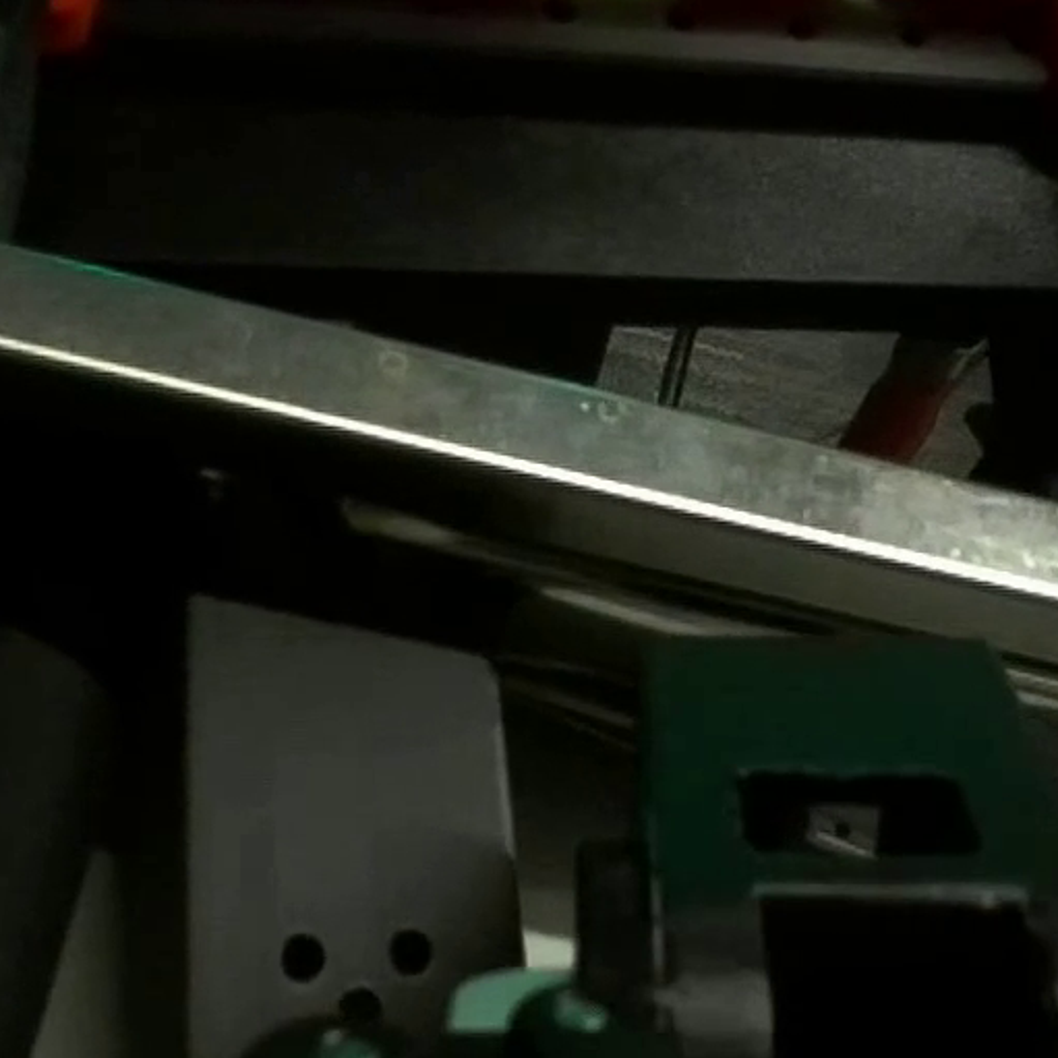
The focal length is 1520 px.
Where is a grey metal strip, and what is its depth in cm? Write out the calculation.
Position in the image: (520, 456)
Edge pixels: (545, 547), (584, 388)
Apparent size = √((584 − 545)² + (547 − 388)²) = 164 px
Real size ≈ 2.3 cm
Distance = focal length × real size / apparent size = 1520 × 2.3 / 164 = 21.3 cm
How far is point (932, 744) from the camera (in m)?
0.16
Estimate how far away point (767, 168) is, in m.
0.31
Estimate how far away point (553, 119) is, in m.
0.31
